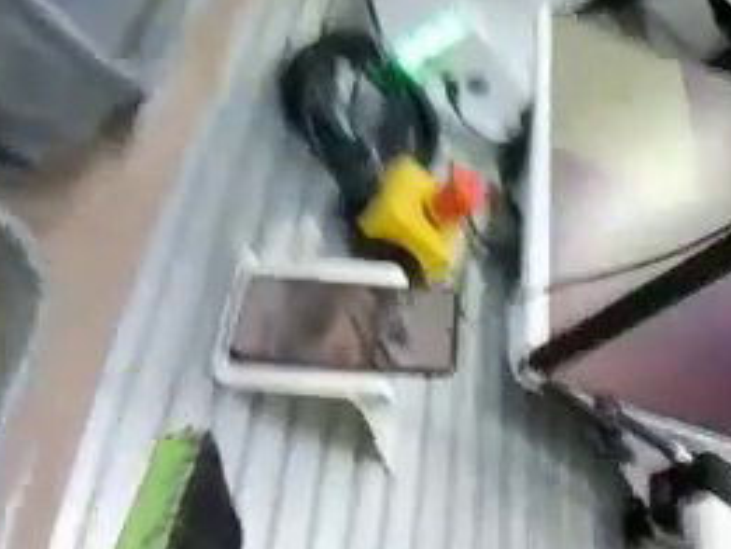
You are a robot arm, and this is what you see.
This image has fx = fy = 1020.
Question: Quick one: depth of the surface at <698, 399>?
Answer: Approx. 34.4 in

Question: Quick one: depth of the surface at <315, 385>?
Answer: Approx. 26.0 in

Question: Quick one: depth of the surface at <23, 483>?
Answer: Approx. 15.4 in

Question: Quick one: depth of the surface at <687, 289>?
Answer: Approx. 25.4 in

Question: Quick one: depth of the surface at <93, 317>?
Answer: Approx. 17.8 in

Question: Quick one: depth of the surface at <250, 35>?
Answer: Approx. 33.8 in

